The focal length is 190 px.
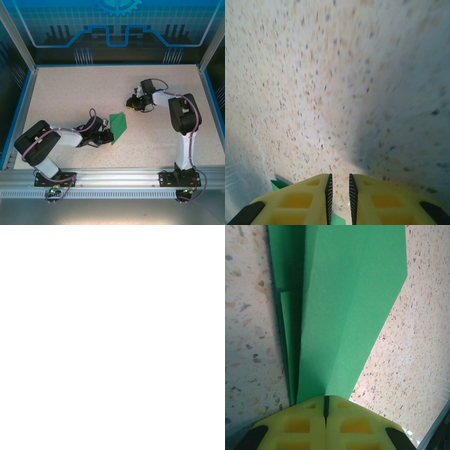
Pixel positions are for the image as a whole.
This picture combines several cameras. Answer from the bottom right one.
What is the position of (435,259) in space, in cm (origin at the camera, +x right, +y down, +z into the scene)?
(9.0, -7.1, 17.6)

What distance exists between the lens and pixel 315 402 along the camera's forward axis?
8.1cm

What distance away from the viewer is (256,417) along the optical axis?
6.8 centimetres

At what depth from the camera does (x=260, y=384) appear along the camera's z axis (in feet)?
0.219

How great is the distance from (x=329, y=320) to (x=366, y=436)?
4.5 centimetres

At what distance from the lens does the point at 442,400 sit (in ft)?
1.042

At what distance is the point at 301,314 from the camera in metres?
0.072

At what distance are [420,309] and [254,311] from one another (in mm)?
151

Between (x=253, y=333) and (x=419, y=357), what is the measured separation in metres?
0.172

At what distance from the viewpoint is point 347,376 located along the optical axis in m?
0.105

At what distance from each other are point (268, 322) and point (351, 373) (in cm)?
5.9

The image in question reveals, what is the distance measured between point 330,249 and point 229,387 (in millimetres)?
60

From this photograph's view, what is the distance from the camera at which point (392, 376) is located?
154mm

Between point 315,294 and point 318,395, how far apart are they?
47mm

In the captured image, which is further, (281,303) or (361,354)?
(361,354)

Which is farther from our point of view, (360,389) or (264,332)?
(360,389)

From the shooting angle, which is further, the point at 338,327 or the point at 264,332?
the point at 338,327

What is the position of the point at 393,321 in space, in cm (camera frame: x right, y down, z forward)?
(4.1, -1.2, 13.7)

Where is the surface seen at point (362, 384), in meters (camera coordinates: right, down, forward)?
(0.016, 0.030, 0.121)

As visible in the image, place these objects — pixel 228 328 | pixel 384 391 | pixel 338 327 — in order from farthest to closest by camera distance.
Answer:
pixel 384 391, pixel 338 327, pixel 228 328

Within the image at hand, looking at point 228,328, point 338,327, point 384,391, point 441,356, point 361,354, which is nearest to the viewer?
point 228,328

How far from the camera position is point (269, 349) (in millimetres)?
67

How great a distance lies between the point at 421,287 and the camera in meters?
0.163
